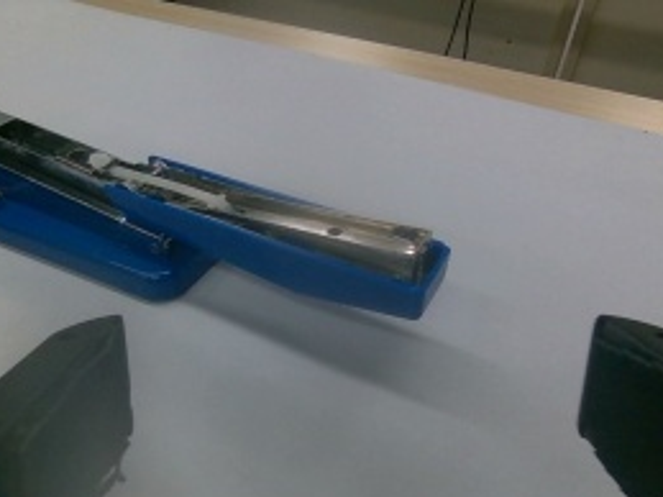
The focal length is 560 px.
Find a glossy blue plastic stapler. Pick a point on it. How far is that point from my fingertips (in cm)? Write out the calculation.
Where the fingertips would meet: pixel (347, 339), depth ≈ 11.2 cm
Glossy blue plastic stapler: pixel (134, 224), depth ≈ 19.2 cm
Forward = object depth - fingertip depth = 19.2 - 11.2 = 8.0 cm
Right of the fingertips ≈ -6.7 cm
Down from the fingertips ≈ -3.5 cm
Straight-line distance = √(forward² + right² + down²) = √(8.0² + (-6.7)² + (-3.5)²) = 11.0 cm
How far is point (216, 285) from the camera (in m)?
0.198
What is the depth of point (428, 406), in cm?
16.1
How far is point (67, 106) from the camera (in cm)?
30.3
